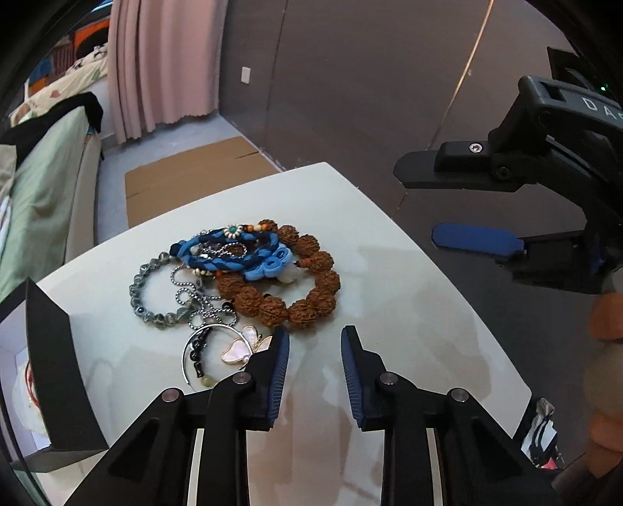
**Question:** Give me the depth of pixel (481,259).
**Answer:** roughly 46.2 centimetres

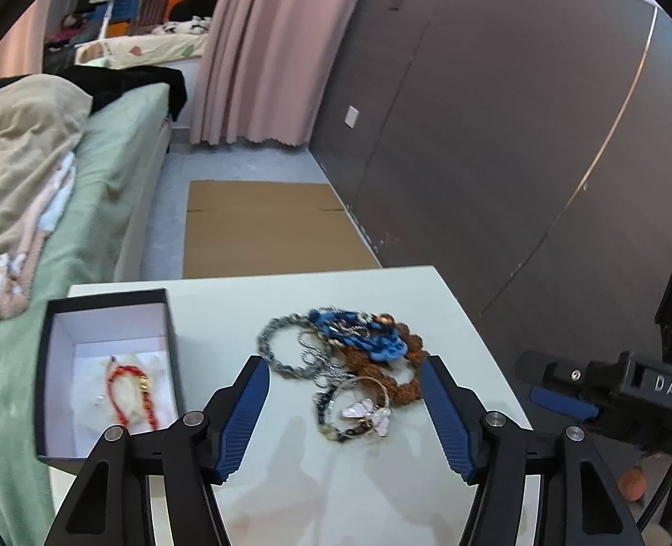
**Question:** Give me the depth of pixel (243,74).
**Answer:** roughly 114.2 centimetres

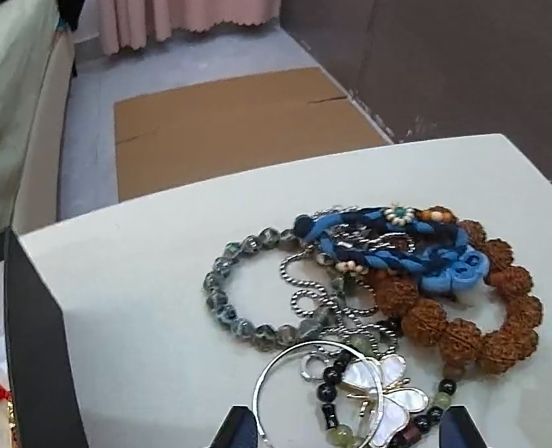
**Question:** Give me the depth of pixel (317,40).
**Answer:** roughly 131.3 centimetres

